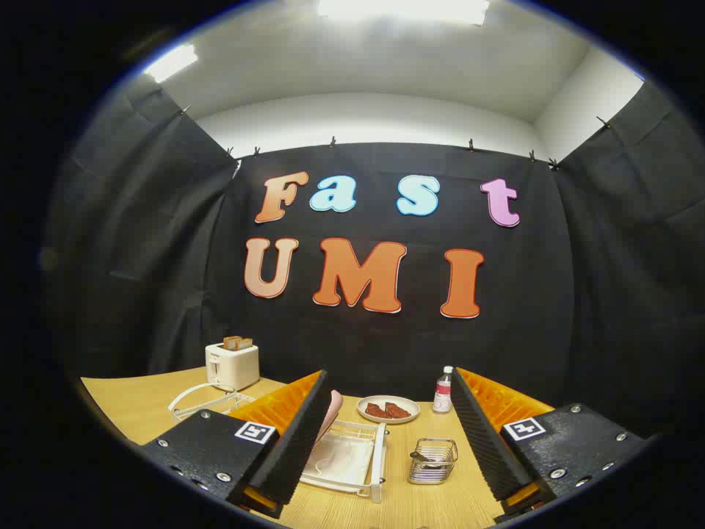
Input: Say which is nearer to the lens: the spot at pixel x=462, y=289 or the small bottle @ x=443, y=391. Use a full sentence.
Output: Of the spot at pixel x=462, y=289 and the small bottle @ x=443, y=391, nearest the camera position is the small bottle @ x=443, y=391.
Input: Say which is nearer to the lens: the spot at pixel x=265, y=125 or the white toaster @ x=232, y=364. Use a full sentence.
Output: Of the spot at pixel x=265, y=125 and the white toaster @ x=232, y=364, nearest the camera position is the white toaster @ x=232, y=364.
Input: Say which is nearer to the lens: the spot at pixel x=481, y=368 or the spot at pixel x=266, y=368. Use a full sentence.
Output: Of the spot at pixel x=481, y=368 and the spot at pixel x=266, y=368, nearest the camera position is the spot at pixel x=481, y=368.
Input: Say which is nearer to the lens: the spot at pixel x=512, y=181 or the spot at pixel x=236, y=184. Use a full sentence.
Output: Of the spot at pixel x=512, y=181 and the spot at pixel x=236, y=184, nearest the camera position is the spot at pixel x=512, y=181.
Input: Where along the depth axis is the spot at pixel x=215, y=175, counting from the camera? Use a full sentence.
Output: The estimated depth of the spot at pixel x=215, y=175 from the camera is 113.8 cm.
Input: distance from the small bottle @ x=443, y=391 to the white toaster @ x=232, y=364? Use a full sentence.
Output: The straight-line distance between the small bottle @ x=443, y=391 and the white toaster @ x=232, y=364 is 62.7 cm.
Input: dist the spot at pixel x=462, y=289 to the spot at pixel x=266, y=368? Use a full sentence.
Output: The distance separating the spot at pixel x=462, y=289 and the spot at pixel x=266, y=368 is roughly 87.1 cm.
